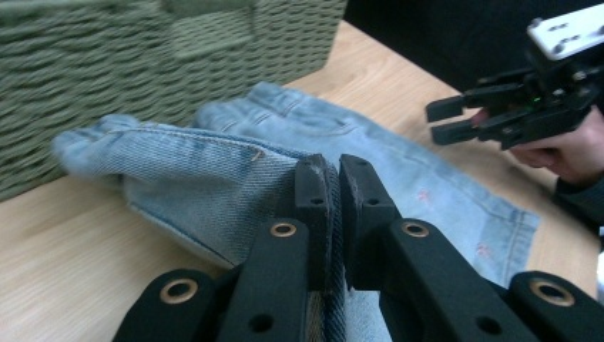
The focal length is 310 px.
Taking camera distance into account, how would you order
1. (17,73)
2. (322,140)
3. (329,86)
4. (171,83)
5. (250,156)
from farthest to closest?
(329,86)
(322,140)
(171,83)
(17,73)
(250,156)

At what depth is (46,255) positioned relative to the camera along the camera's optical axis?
0.636ft

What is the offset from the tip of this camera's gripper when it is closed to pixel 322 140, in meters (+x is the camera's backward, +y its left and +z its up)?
(-0.190, -0.011, 0.038)

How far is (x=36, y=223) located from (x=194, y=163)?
150 millimetres

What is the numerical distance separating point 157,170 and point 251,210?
0.050 m

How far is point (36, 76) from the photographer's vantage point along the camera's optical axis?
18.1 cm

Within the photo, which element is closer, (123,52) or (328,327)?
(328,327)

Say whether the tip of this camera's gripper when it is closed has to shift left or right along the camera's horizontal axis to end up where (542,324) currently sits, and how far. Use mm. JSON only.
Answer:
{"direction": "right", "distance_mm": 31}

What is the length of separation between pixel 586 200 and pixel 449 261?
369mm

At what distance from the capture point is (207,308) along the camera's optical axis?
55 millimetres

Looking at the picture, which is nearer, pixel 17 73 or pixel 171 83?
pixel 17 73

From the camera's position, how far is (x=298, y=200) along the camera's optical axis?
82 mm

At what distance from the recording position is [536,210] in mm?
343

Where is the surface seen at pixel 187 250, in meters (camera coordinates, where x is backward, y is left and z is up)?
(-0.218, 0.081, -0.056)

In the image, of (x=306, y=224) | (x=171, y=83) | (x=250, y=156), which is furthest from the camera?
(x=171, y=83)

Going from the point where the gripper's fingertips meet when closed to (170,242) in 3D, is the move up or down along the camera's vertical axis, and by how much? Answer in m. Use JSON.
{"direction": "down", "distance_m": 0.043}

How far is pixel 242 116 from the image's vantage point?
290 millimetres

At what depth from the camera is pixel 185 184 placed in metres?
0.153

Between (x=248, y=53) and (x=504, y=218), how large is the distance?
307 mm

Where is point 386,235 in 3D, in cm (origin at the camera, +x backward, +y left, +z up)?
(-7.3, -2.0, -1.5)

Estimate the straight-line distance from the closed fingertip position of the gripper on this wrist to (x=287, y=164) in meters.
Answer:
0.019

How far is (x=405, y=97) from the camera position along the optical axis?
0.434 m

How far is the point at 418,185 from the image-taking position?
0.303 m

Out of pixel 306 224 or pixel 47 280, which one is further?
pixel 47 280

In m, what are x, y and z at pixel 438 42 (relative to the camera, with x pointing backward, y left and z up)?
(-1.194, -0.528, 0.503)

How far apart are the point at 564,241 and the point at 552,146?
4.16 inches
